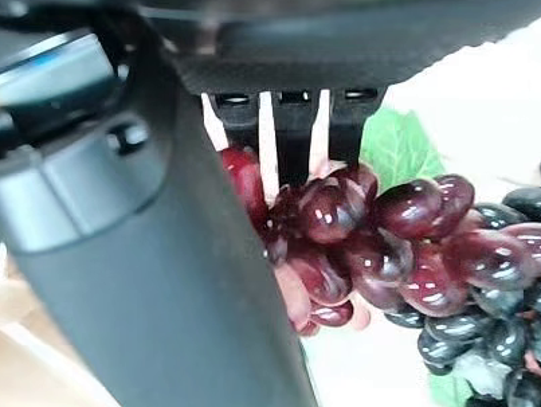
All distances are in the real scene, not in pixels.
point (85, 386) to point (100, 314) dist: 25 cm
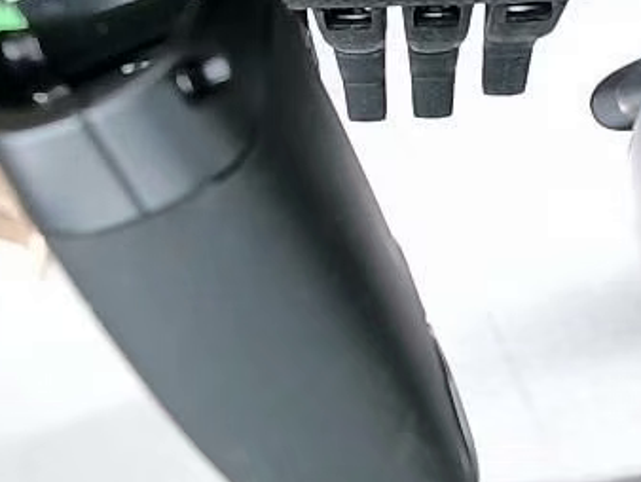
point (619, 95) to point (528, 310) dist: 26 cm
